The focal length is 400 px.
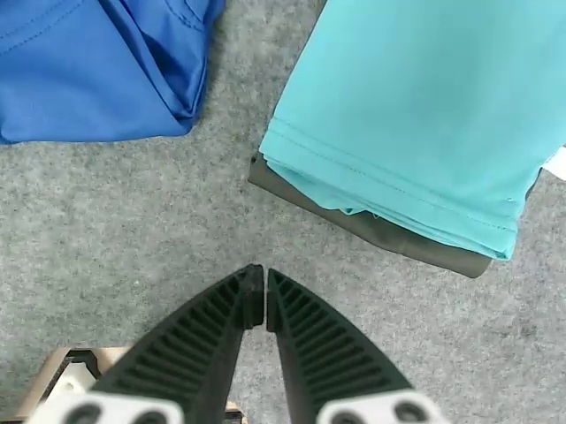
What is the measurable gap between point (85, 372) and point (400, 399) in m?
0.24

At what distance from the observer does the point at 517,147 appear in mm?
199

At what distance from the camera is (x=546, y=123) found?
194 millimetres

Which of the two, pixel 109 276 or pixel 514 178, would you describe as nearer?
pixel 514 178

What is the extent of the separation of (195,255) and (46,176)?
0.10 meters

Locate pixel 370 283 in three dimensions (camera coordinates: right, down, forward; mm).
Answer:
(55, 49, 276)

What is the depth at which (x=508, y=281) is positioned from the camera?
29.0 centimetres

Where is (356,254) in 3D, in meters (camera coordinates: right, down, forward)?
(0.044, 0.029, 0.269)

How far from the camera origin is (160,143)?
0.24 metres

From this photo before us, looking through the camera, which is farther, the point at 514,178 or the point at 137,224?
the point at 137,224

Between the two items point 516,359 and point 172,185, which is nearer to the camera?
point 172,185

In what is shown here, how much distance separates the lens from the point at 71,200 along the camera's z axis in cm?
23.7

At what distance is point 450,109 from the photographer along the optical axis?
0.20 metres

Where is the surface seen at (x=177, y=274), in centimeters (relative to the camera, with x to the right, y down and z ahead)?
(-7.3, 4.0, 25.5)

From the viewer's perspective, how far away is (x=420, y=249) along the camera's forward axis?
23.9 cm

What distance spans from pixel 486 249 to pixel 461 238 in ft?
0.05

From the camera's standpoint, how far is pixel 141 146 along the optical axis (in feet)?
0.77

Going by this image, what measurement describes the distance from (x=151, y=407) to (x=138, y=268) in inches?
7.48

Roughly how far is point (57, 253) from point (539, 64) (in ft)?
0.92

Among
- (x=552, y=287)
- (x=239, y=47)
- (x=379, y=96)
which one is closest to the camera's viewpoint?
(x=379, y=96)

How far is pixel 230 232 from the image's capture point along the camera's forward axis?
10.01 inches

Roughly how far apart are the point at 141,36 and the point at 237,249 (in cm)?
13.2

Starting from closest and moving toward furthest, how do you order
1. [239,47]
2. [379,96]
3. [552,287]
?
[379,96]
[239,47]
[552,287]
